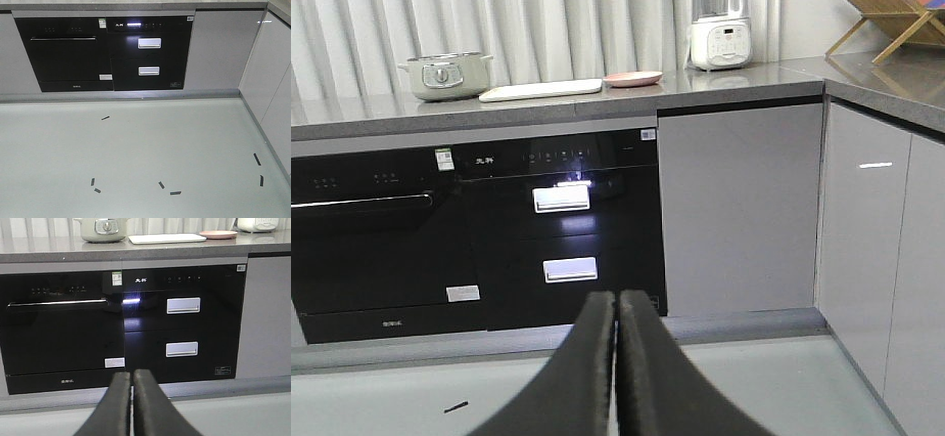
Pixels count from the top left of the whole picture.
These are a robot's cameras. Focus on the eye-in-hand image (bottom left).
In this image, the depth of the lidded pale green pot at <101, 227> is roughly 1.58 m.
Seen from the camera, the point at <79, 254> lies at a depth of 1.34 m.
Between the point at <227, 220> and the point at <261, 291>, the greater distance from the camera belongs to the point at <227, 220>.
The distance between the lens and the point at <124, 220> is 1.65 m.
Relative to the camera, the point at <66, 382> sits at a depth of 1.60 m.
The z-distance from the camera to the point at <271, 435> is 1.48 m.
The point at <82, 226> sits 1.60 m from the camera.
